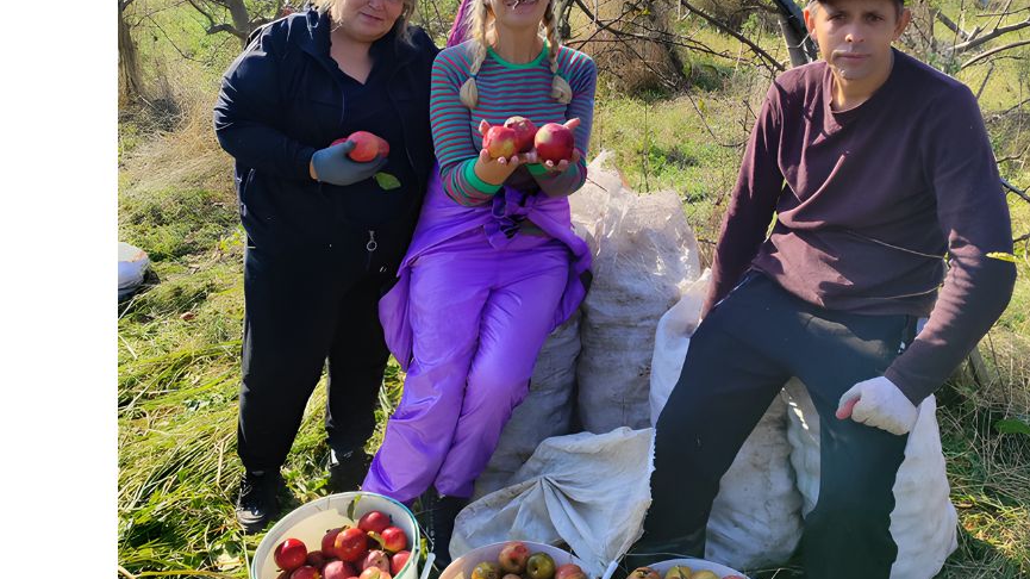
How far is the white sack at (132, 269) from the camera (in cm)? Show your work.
Edges: (128, 243), (128, 291)
Real span ~ 25.0 cm
Span in the image = 291 - 243 = 48 px
Focal length ~ 800 px
Distance = focal length * real span / span in the image = 800 * 25.0 / 48 = 416.7 cm
